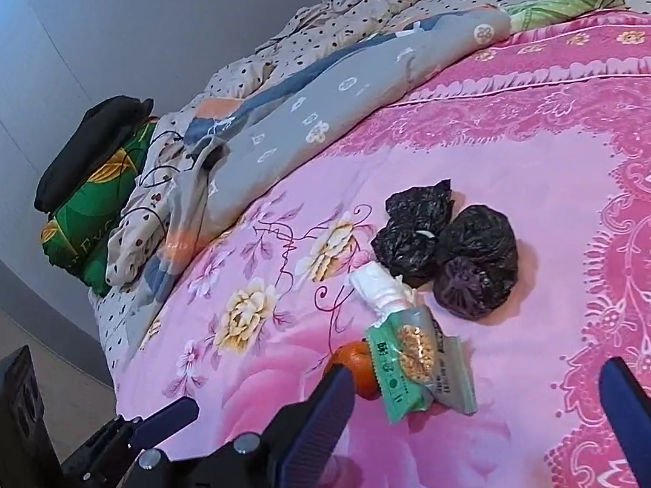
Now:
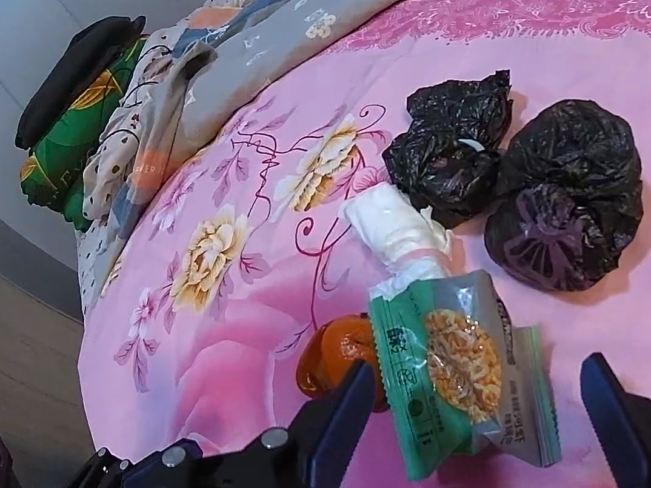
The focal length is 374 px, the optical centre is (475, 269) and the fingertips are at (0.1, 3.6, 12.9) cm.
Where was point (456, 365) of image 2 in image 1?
[412, 354]
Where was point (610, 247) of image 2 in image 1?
[499, 288]
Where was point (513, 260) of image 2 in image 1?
[447, 302]
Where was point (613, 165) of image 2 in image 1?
[493, 242]
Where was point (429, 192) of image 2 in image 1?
[399, 266]
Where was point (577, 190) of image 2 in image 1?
[475, 258]
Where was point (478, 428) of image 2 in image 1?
[425, 388]
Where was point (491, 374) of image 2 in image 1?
[428, 355]
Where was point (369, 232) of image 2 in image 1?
[364, 292]
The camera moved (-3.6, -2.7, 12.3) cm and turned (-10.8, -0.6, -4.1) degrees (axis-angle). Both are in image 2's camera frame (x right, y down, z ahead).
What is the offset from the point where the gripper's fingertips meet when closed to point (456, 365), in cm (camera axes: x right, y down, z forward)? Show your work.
Match in image 1: (412, 354)
Lens distortion: small
Without the rotation = (412, 354) rotated by (10.8, 0.6, 4.1) degrees = (414, 278)
Shift in y = 278 - 365 = -87 px
Pixels from centre = 278 - 269 = 9 px
Depth = (focal length × move down - pixels from centre × move ahead) / shift = (374 × (-2.7) - 9 × 12.3) / (-87) = (-1009.8 - 110.7) / (-87) = -1120.5 / (-87) = 12.9 cm
Right of the camera = (x - centre x) × depth / focal length = (456 - 475) × 12.9 / 374 = -0.7 cm
Down from the camera = (y - centre y) × depth / focal length = (365 - 269) × 12.9 / 374 = 3.3 cm
Offset = (right, down, depth) - fingertips = (-0.7, 3.3, 12.9) - (0.1, 3.6, 12.9) = (-0.8, -0.3, 0.0) cm
If I closed now, would that point be between the fingertips? yes
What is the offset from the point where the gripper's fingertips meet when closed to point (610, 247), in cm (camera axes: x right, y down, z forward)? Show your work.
Match in image 1: (499, 288)
Lens distortion: small
Without the rotation = (499, 288) rotated by (10.8, 0.6, 4.1) degrees = (504, 219)
Shift in x = 504 - 610 = -106 px
Pixels from centre = 504 - 475 = 29 px
Depth = (focal length × move right - pixels from centre × move ahead) / shift = (374 × (-3.6) - 29 × 12.3) / (-106) = (-1346.4 - 356.7) / (-106) = -1703.1 / (-106) = 16.1 cm
Right of the camera ≈ 6.1 cm
Down from the camera ≈ -1.0 cm
Offset = (right, down, depth) - fingertips = (6.1, -1.0, 16.1) - (0.1, 3.6, 12.9) = (6.0, -4.6, 3.2) cm
If I closed now, would that point be between the fingertips? no
